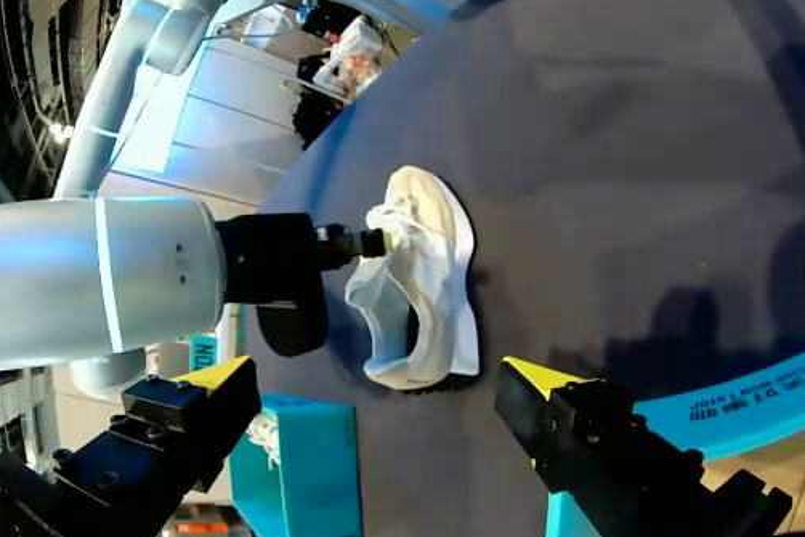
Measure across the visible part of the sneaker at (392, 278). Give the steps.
True size: about 13.6 cm
Endpoints: (349, 280), (468, 275)
Apparent size = sqrt((468 - 349)^2 + (280 - 275)^2) = 119 px
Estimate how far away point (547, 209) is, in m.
0.327
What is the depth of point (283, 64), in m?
2.865
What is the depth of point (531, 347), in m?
0.309
